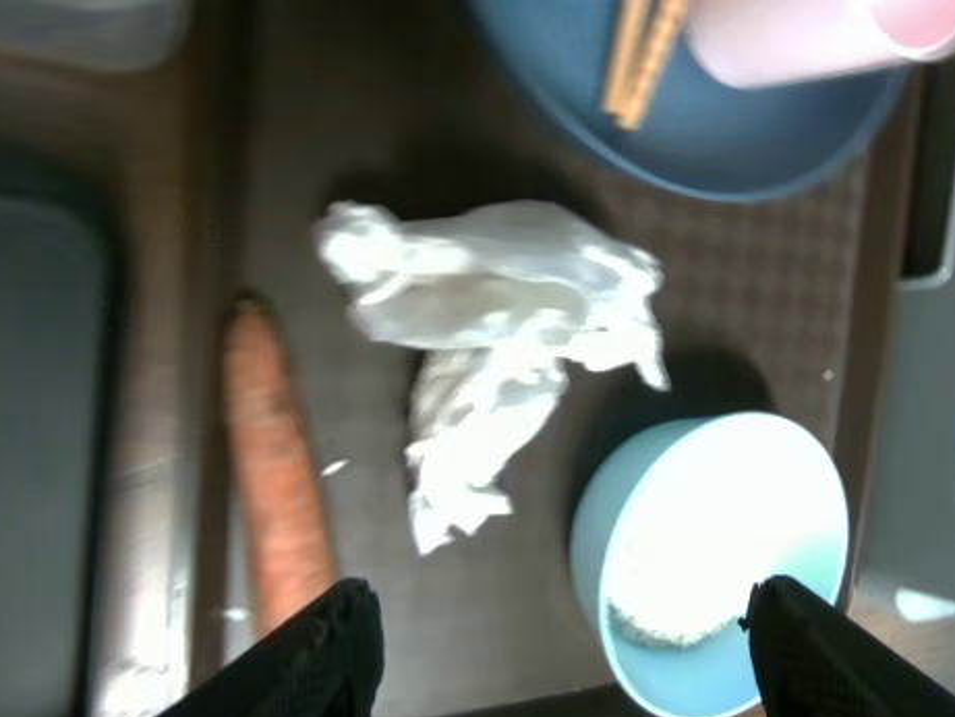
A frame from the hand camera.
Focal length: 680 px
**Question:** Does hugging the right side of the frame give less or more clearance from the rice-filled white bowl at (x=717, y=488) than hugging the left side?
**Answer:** less

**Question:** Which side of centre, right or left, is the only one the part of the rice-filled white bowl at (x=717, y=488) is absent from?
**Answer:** left

